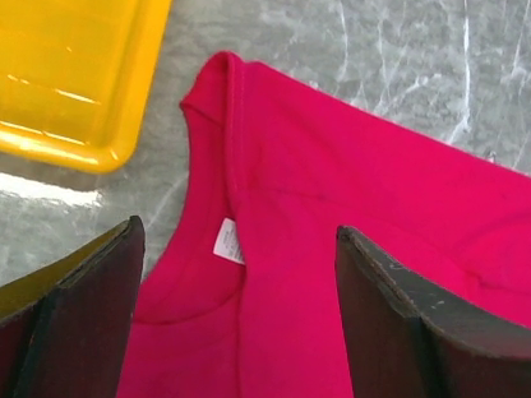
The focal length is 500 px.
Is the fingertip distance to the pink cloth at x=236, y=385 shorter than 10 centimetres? nope
